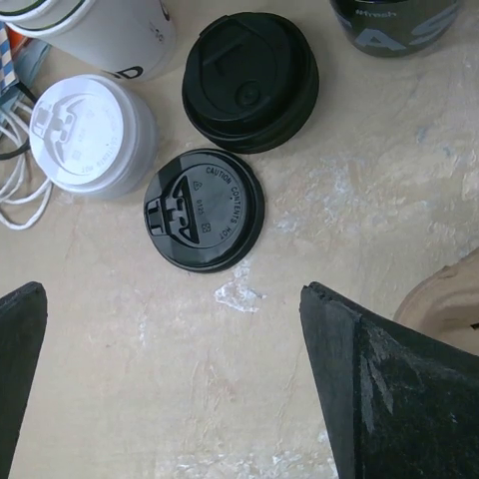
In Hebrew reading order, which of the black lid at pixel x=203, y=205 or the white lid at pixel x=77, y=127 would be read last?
The white lid.
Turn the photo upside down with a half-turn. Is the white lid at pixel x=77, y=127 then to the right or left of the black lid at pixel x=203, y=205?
Right.
